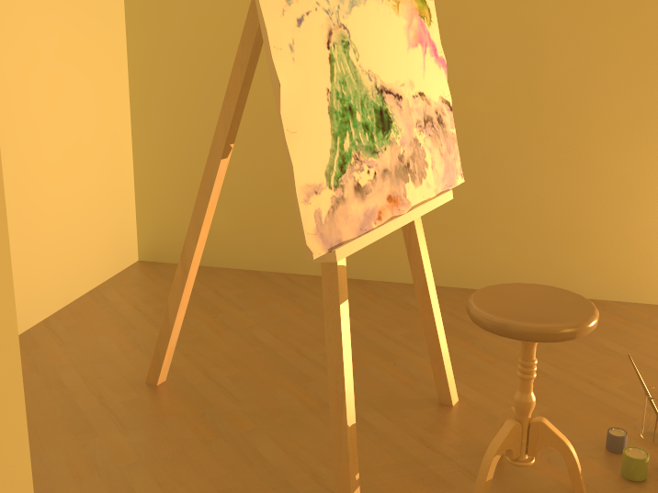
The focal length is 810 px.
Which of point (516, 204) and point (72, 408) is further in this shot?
point (516, 204)

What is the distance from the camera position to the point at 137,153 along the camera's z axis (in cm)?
418

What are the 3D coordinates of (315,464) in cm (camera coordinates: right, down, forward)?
(-4, 65, 243)

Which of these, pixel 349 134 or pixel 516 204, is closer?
pixel 349 134

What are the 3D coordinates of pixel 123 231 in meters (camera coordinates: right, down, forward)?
(-1.04, -0.08, 4.17)

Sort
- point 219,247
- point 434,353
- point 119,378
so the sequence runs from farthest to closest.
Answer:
point 219,247, point 119,378, point 434,353

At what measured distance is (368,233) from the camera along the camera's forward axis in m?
2.13

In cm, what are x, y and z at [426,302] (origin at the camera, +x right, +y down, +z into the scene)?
(32, 18, 266)

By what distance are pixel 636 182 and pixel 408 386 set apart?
1519 millimetres

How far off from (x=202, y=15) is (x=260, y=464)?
7.64 feet

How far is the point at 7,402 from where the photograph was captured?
0.97 m

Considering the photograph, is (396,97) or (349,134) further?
(396,97)

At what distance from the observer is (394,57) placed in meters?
2.38

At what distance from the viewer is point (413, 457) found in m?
2.47

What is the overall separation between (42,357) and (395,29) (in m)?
1.84

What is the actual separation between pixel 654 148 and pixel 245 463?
2.30 m

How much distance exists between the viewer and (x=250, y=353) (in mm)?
3198

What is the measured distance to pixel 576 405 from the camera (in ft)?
9.19

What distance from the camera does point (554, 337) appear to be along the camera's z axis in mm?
2028

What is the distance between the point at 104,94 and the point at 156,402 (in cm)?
171

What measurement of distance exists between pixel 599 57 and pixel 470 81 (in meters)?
0.57

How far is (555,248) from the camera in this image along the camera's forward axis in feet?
12.5

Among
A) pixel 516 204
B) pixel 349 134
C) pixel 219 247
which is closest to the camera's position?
pixel 349 134
